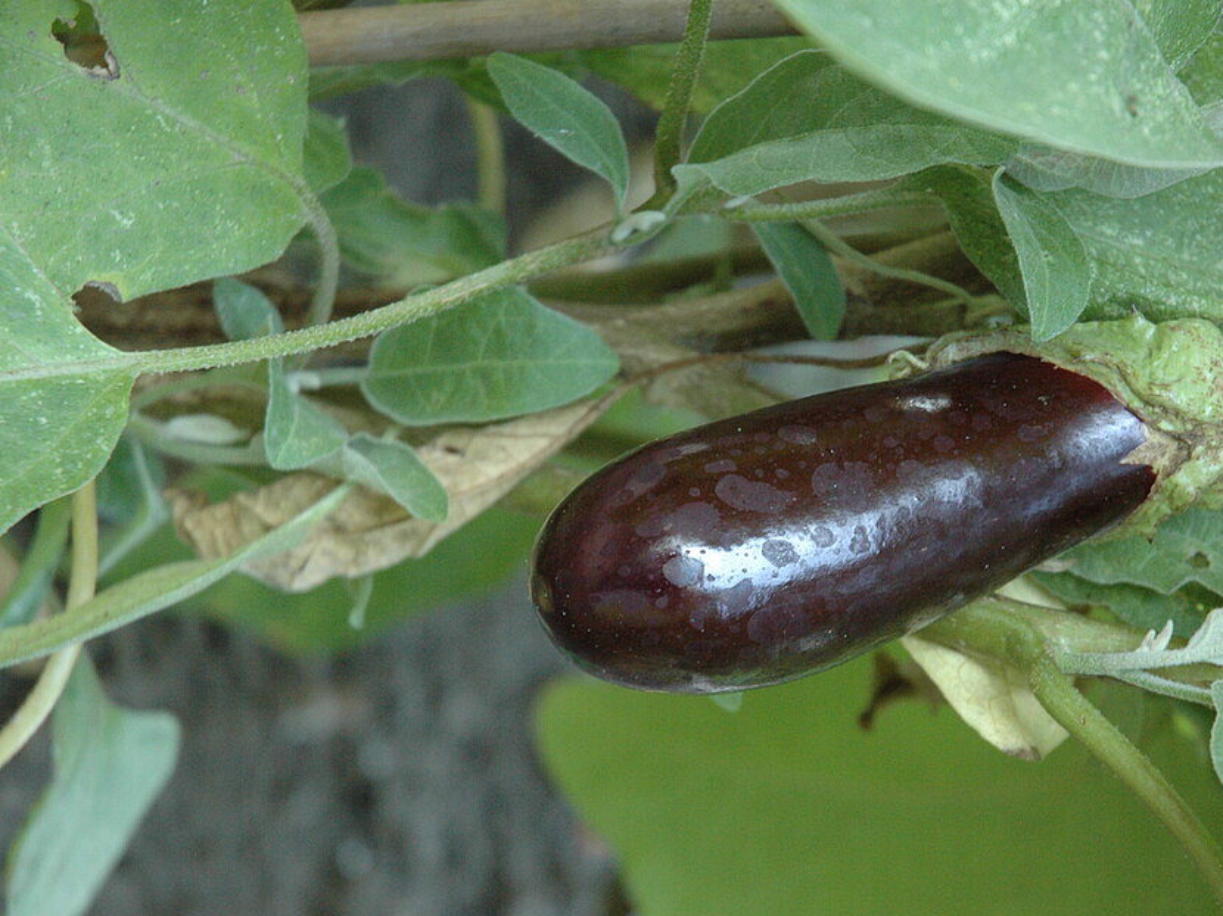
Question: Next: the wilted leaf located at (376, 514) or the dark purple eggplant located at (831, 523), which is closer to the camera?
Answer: The dark purple eggplant

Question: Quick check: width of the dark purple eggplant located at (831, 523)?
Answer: 5.6 centimetres

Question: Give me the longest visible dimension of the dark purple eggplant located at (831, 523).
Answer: 13.9 centimetres

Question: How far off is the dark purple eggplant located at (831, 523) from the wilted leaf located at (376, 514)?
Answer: 15.1 centimetres

